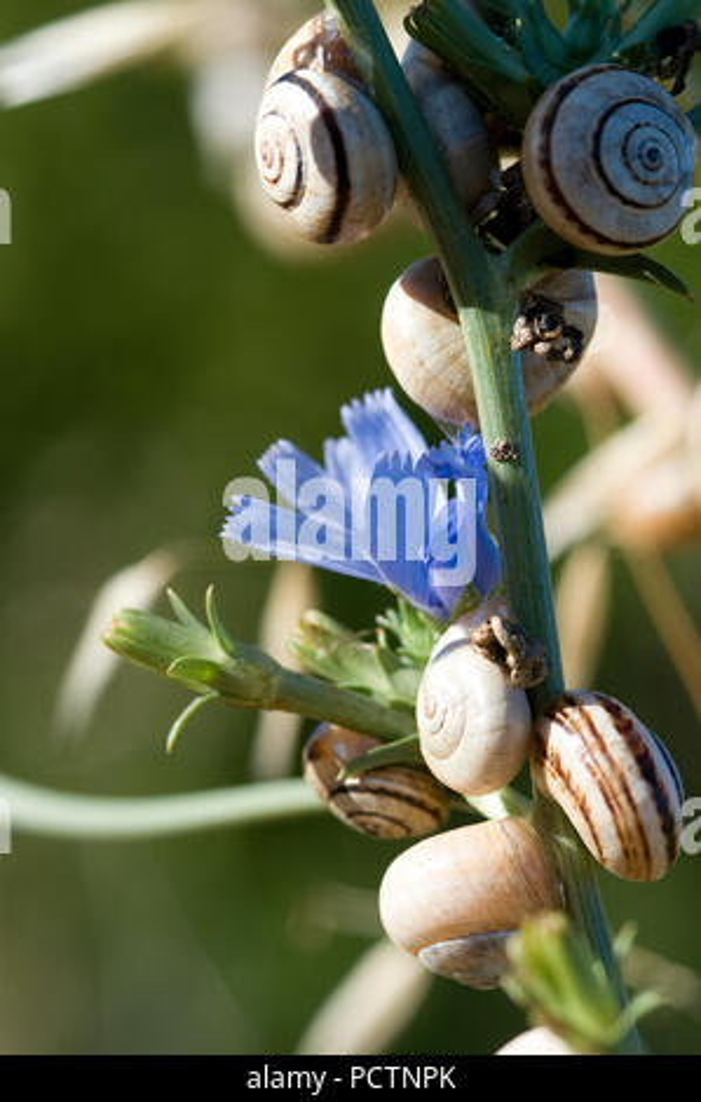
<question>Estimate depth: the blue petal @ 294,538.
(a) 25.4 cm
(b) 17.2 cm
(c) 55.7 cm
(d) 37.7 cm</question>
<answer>(b)</answer>
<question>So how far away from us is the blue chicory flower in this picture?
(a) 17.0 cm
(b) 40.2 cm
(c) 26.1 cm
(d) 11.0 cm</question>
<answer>(a)</answer>
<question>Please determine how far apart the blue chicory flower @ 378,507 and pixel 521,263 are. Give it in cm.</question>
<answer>2.0 cm</answer>
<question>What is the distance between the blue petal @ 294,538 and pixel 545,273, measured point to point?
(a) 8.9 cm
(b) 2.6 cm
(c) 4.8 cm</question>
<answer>(b)</answer>
